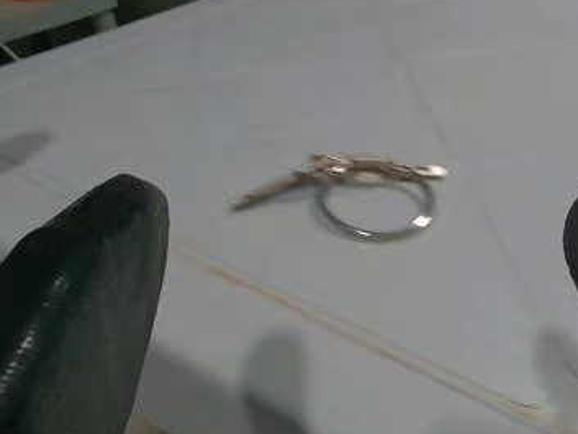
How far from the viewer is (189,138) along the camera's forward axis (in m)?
0.28

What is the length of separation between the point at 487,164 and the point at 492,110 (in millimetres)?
54

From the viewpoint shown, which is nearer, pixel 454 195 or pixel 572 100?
pixel 454 195

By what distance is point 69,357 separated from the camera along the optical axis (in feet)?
0.22

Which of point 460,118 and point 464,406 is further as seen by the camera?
point 460,118

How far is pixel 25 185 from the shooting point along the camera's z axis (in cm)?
25.3

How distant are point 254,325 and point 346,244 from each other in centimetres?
4.5

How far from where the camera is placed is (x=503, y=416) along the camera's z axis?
0.16 metres

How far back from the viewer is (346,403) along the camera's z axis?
0.536ft

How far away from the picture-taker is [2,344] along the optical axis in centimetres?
6.2

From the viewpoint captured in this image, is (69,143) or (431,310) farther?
(69,143)

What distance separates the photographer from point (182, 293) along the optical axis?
200 millimetres

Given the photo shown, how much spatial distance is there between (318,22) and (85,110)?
17.1cm

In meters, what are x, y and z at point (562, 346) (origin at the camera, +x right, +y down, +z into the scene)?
(0.074, 0.035, 0.176)

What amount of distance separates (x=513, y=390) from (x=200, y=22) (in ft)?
1.05

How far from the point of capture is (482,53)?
1.191ft

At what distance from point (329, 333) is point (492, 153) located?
121 millimetres

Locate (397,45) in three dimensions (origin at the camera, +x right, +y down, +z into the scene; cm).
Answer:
(6.3, -10.0, 37.6)

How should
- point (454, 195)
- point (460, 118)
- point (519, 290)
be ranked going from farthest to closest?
point (460, 118) → point (454, 195) → point (519, 290)

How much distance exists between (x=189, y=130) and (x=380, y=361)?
150mm

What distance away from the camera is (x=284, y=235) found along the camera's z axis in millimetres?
223

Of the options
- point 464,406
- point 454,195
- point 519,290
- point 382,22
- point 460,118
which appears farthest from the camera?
point 382,22

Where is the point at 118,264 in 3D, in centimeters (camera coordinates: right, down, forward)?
(-2.0, 0.6, 8.1)
